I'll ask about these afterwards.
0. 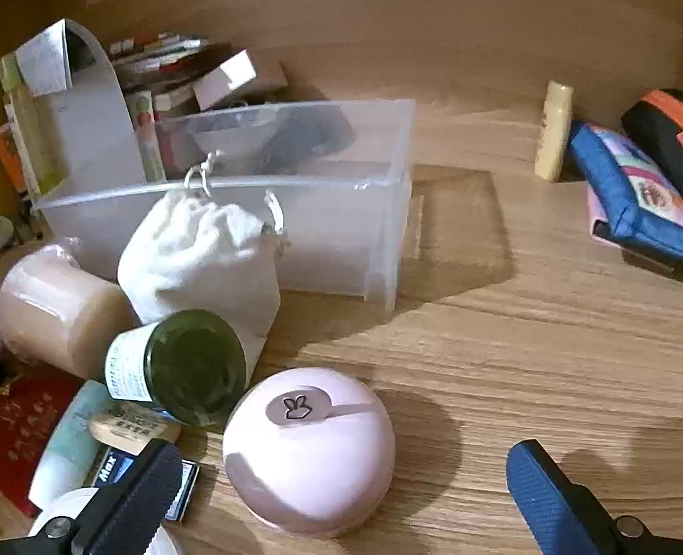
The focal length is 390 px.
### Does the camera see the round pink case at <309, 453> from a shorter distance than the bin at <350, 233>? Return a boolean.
true

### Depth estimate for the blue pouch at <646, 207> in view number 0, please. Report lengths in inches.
8.0

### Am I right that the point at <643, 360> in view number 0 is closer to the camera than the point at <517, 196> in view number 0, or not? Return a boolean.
true

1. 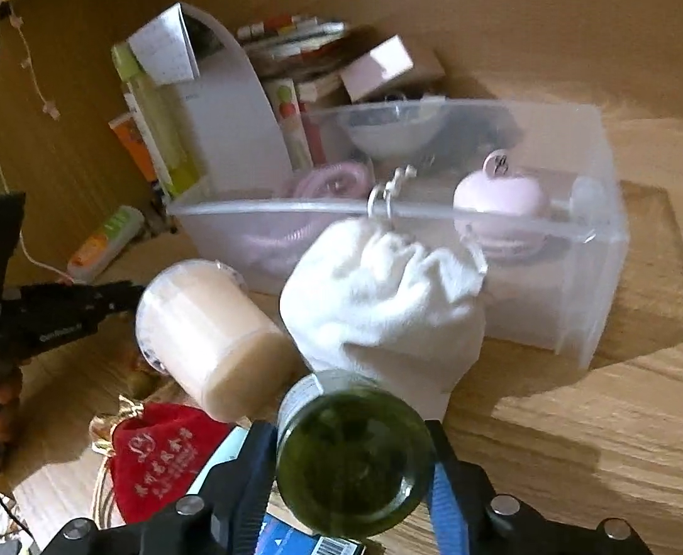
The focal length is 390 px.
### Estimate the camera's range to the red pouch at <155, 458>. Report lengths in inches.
6.3

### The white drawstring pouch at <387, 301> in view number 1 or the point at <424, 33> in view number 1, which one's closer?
white drawstring pouch at <387, 301> in view number 1

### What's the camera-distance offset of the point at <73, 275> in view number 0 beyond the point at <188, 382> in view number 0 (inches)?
1.9

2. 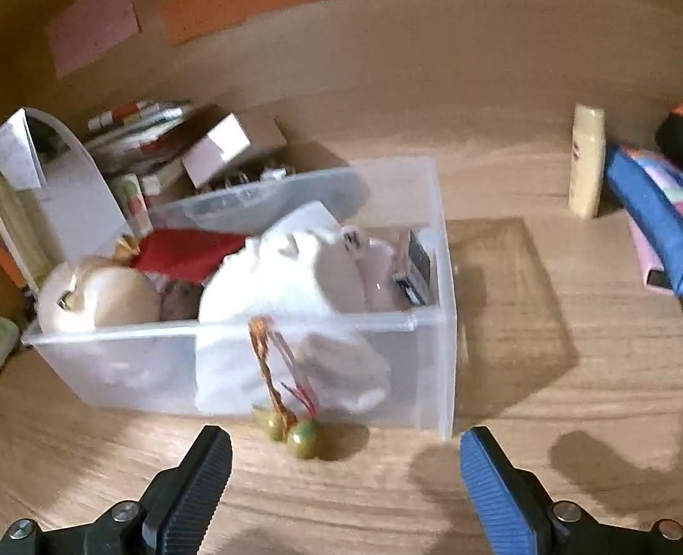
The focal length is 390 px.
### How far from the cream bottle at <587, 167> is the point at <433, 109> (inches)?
5.8

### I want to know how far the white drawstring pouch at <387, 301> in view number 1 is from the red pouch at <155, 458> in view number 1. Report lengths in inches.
5.4

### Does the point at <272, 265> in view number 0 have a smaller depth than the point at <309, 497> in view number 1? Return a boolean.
false

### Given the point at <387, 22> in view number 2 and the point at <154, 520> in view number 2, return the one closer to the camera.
point at <154, 520> in view number 2

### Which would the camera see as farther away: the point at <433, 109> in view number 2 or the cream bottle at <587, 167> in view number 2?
point at <433, 109> in view number 2

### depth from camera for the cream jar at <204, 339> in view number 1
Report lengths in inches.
6.4

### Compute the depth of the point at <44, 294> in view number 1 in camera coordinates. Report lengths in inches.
9.7

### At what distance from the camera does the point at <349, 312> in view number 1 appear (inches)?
5.1

